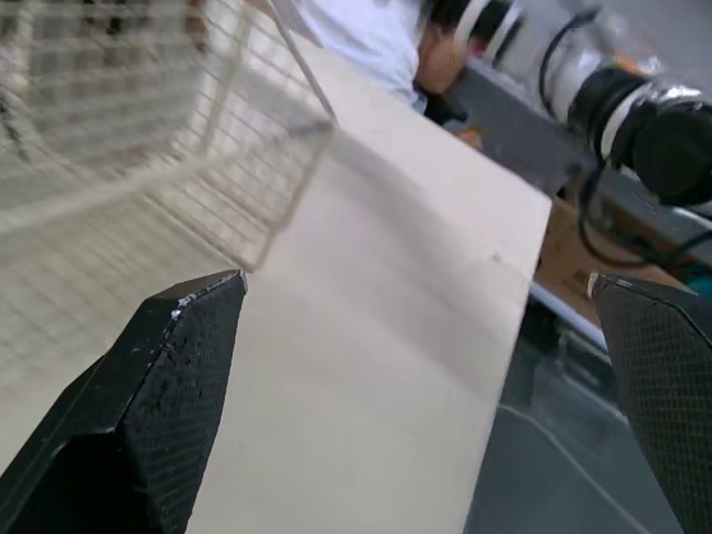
Query: Quick check: how far is the surface at (189, 147) from the surface at (210, 248), in mm? Reply in plain English.
Result: The surface at (189, 147) and the surface at (210, 248) are 63 mm apart.
Query: Please compare the surface at (690, 357) and the surface at (446, 231) and say which is nearer to the camera. Reply in plain English.
Result: Comparing the surface at (690, 357) and the surface at (446, 231), the smaller distance from the camera belongs to the surface at (690, 357).
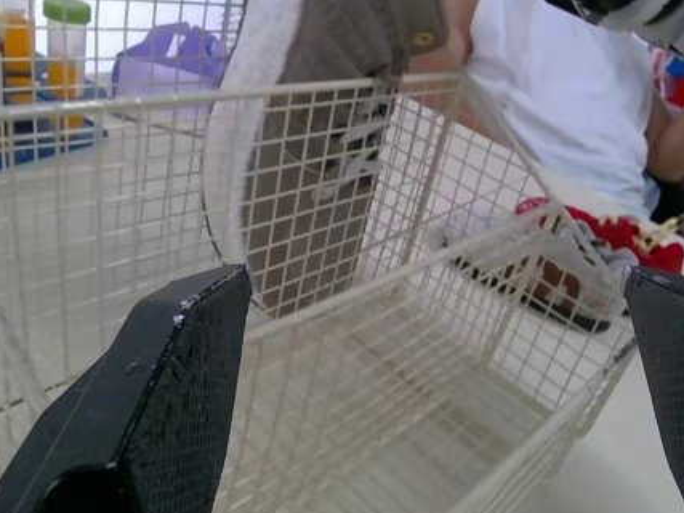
Query: Quick check: how far is the surface at (361, 403) from the surface at (462, 512), in mm? Reply in plain English.
Result: The surface at (361, 403) and the surface at (462, 512) are 169 mm apart.
Query: Please compare the surface at (210, 189) and the surface at (87, 26) and say which is nearer to the camera. Reply in plain English.
Result: Comparing the surface at (210, 189) and the surface at (87, 26), the smaller distance from the camera belongs to the surface at (210, 189).
